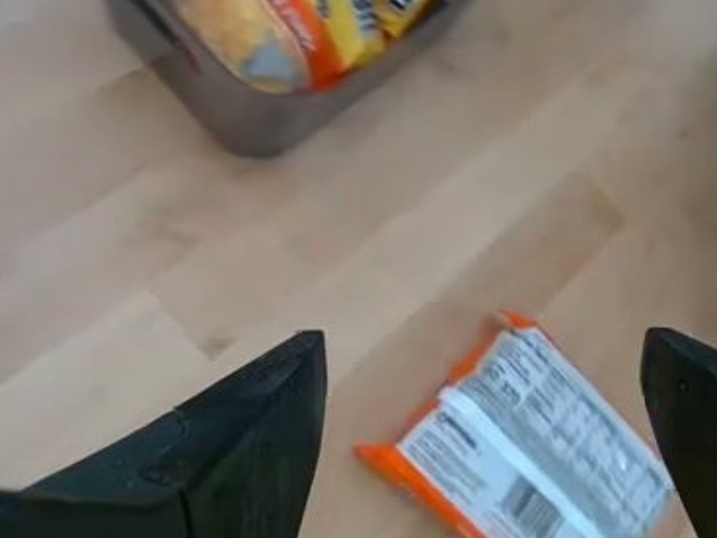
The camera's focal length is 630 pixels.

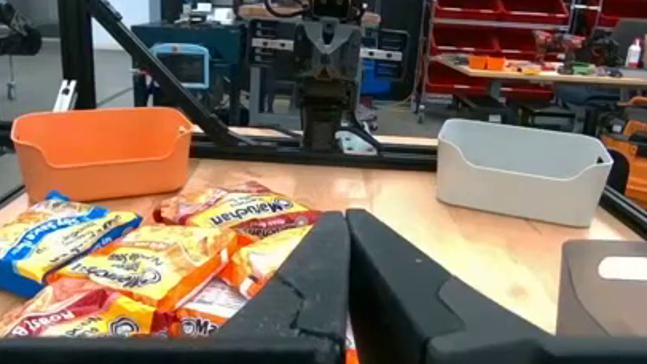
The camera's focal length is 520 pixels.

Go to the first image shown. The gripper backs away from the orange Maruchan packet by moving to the left.
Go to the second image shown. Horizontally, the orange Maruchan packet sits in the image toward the left.
